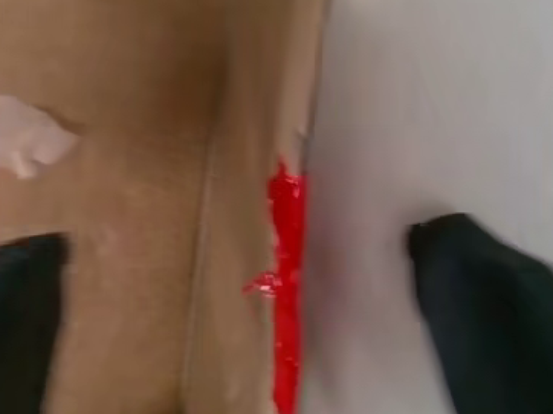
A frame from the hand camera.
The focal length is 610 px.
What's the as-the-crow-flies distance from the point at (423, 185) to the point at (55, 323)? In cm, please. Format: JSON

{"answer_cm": 6.6}

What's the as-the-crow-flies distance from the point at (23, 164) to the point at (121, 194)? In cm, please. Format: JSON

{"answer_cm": 2.5}

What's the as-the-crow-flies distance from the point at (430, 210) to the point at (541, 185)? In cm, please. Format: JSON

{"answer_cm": 1.8}

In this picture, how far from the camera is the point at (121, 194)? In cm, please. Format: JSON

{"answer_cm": 13.8}

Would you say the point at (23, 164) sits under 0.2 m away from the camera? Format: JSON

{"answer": true}

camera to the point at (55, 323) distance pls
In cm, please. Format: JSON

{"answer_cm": 9.7}

